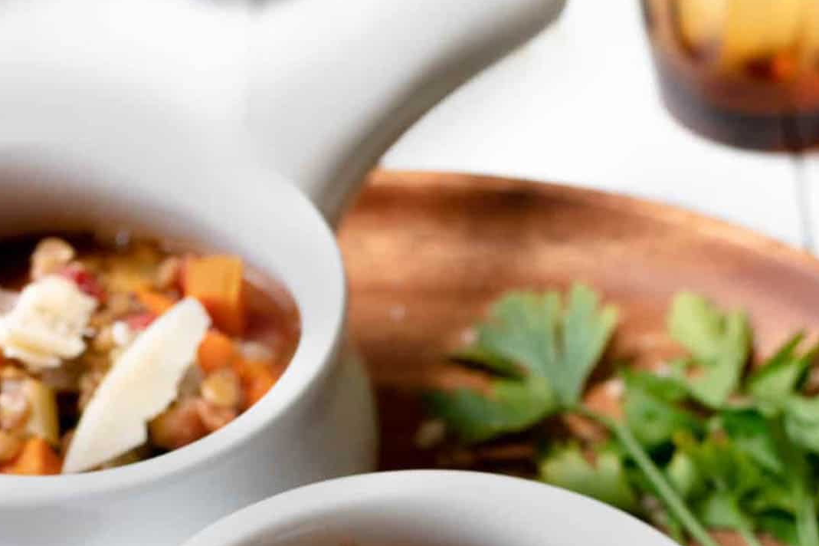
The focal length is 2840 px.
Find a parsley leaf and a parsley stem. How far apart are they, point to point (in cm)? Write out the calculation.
Parsley leaf: at (527, 363), depth ≈ 59.1 cm
Parsley stem: at (677, 504), depth ≈ 55.8 cm
Difference in the image plane ≈ 4.1 cm
Depth difference = 59.1 − 55.8 = 3.3 cm
Distance = √(difference in the image plane² + depth difference²) = √(4.1² + 3.3²) = 5.3 cm
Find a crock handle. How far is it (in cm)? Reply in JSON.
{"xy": [384, 47], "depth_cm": 59.0}
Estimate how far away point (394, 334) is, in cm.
61.4
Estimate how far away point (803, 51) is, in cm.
71.2
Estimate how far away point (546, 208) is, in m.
0.64
